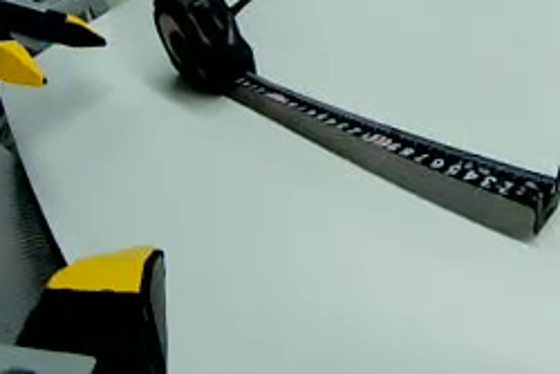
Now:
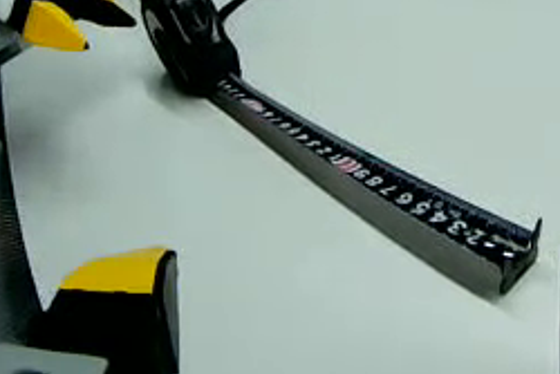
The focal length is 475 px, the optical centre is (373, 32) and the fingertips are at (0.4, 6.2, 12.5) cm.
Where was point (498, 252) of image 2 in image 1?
[528, 197]
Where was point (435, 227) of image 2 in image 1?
[470, 183]
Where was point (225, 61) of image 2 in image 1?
[242, 60]
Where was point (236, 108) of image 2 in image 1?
[258, 102]
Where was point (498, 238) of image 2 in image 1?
[527, 186]
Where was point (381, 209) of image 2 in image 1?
[415, 175]
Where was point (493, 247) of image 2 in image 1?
[524, 194]
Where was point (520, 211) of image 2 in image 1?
[540, 164]
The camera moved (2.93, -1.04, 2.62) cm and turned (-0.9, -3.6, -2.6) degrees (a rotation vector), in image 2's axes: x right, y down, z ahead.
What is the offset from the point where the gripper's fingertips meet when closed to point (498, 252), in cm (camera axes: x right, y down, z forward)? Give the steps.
Same point in image 1: (528, 197)
Lens distortion: noticeable, but triangulation still works here
Without the rotation = (528, 197) rotated by (0.9, 3.6, 2.6) degrees = (553, 200)
Shift in x = 553 - 498 = 55 px
Pixels from centre = 553 - 373 = 180 px
Depth = (focal length · move right - pixels from centre · move ahead) / shift = (475 · 2.93 - 180 · 2.62) / 55 = (1391.75 - 471.6) / 55 = 920.15 / 55 = 16.7 cm
Right of the camera ≈ 4.9 cm
Down from the camera ≈ 8.6 cm
From the fingertips = (right, down, depth) - fingertips = (4.9, 8.6, 16.7) - (0.4, 6.2, 12.5) = (4.5, 2.4, 4.2) cm
Between the fingers? no
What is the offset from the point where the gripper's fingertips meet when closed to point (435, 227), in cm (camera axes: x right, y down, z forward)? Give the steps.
Same point in image 1: (470, 183)
Lens distortion: noticeable, but triangulation still works here
Without the rotation = (470, 183) rotated by (0.9, 3.6, 2.6) degrees = (494, 182)
Shift in x = 494 - 435 = 59 px
Pixels from centre = 494 - 373 = 121 px
Depth = (focal length · move right - pixels from centre · move ahead) / shift = (475 · 2.93 - 121 · 2.62) / 59 = (1391.75 - 317.02) / 59 = 1074.73 / 59 = 18.2 cm
Right of the camera ≈ 2.5 cm
Down from the camera ≈ 7.9 cm
From the fingertips = (right, down, depth) - fingertips = (2.5, 7.9, 18.2) - (0.4, 6.2, 12.5) = (2.1, 1.7, 5.7) cm
Between the fingers? no
